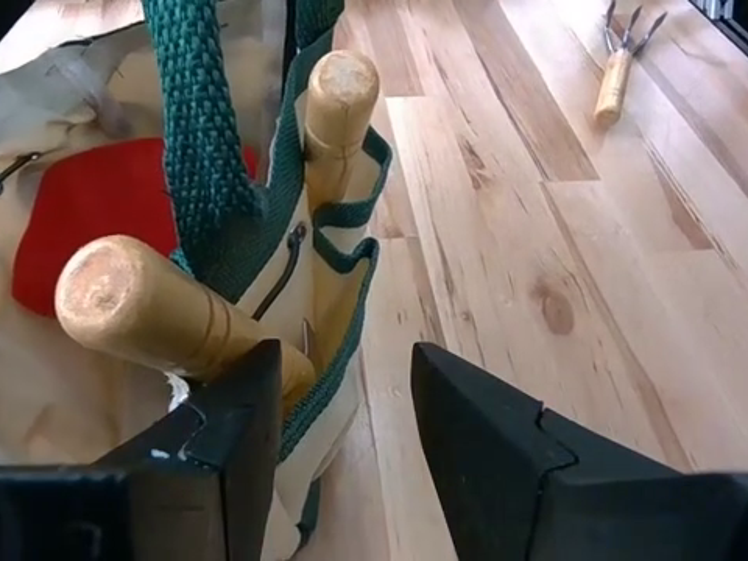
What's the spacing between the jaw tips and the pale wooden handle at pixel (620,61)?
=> ~42.9 centimetres
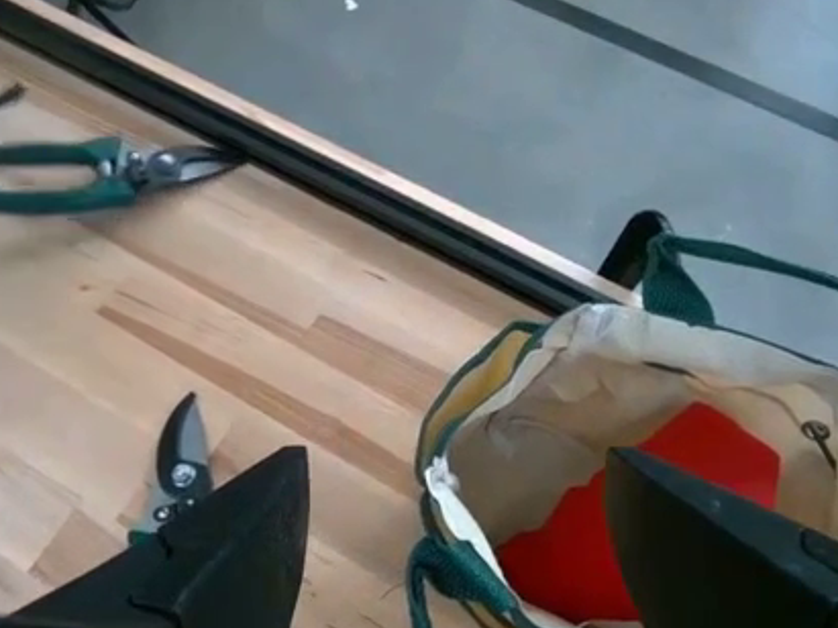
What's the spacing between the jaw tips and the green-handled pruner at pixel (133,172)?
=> ~39.3 centimetres
